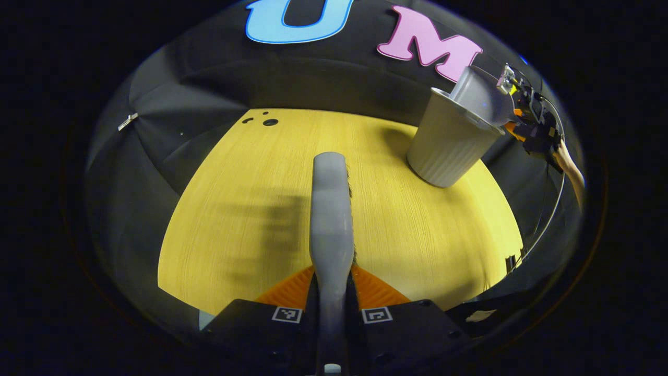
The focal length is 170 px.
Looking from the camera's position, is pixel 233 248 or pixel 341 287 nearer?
pixel 341 287

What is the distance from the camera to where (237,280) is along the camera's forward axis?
207mm

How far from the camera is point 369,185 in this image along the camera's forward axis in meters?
0.382

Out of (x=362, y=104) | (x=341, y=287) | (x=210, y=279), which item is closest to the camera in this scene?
(x=341, y=287)

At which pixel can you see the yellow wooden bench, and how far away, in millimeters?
(235, 219), 279 millimeters

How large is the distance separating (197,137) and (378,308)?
2.601ft

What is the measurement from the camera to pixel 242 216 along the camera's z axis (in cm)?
28.7

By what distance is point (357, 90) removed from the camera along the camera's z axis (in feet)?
1.627

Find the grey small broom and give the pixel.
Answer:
(331, 209)

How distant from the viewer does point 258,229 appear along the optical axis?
27.6 cm

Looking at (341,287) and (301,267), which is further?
(301,267)

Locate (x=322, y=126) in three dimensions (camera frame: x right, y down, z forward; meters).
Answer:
(-0.038, -0.246, 0.524)

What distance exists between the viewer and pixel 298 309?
0.225 ft

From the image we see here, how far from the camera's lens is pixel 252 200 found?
313 millimetres

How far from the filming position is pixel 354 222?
316 mm

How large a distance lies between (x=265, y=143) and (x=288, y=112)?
0.774ft

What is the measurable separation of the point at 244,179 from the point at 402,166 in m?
0.419

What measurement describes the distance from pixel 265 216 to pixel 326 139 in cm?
31.1

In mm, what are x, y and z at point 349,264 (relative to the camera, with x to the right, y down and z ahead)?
(12, 63, 114)
